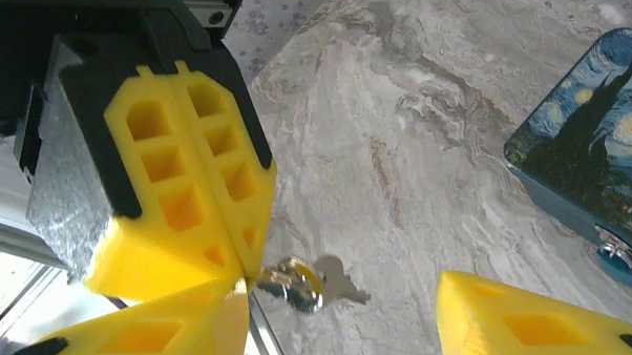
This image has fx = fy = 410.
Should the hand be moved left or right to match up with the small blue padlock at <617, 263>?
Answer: right
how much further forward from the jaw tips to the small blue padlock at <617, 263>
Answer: 129 mm
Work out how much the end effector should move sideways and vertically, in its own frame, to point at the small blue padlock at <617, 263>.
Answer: 177 mm to the right, 112 mm down
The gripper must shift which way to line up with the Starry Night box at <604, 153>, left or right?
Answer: right
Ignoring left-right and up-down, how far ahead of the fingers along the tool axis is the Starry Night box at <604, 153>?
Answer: 153 mm
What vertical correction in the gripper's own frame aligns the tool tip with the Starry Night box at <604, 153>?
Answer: 46 mm down
